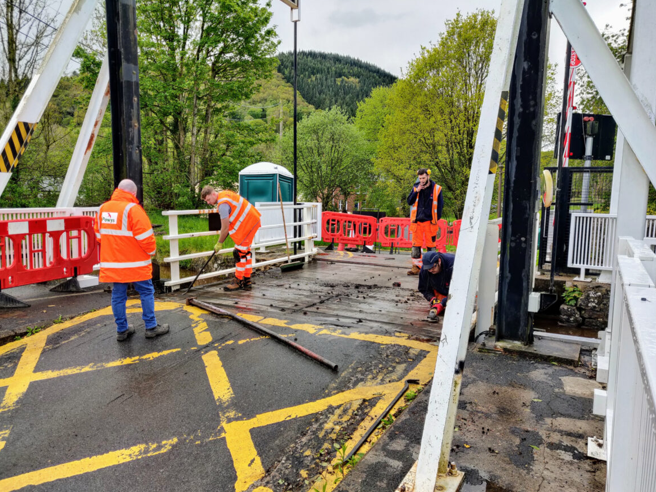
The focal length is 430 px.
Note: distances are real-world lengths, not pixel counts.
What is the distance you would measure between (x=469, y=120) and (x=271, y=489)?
23335 millimetres

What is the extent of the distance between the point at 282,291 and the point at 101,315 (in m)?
2.99

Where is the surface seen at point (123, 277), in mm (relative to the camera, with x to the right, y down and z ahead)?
(-2292, 349, 4826)

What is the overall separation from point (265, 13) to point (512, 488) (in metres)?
21.5

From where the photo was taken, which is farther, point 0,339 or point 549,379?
point 0,339

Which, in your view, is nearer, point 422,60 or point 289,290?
point 289,290

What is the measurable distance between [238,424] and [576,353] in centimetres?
339

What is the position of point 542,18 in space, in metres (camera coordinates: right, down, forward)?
(2.05, -2.17, 4.15)

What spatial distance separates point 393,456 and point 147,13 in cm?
2137

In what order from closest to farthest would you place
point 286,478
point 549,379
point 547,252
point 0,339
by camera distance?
point 286,478 < point 549,379 < point 0,339 < point 547,252

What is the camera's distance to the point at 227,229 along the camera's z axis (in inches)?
296

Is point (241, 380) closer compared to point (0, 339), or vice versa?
point (241, 380)

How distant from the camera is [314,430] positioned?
3.25 m

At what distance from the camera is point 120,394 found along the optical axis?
3789 mm

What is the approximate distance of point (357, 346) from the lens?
5.03m

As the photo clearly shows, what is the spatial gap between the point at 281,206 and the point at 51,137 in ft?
36.2

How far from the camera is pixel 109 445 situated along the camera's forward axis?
3049 mm

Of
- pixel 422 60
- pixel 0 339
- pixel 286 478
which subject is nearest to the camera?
pixel 286 478

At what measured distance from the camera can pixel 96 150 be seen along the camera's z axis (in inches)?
744

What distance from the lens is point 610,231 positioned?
25.4ft

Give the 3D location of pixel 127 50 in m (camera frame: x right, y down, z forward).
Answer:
(-3.04, -2.97, 6.54)

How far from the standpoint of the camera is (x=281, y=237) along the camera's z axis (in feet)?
37.4

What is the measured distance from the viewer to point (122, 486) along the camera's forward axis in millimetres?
2630
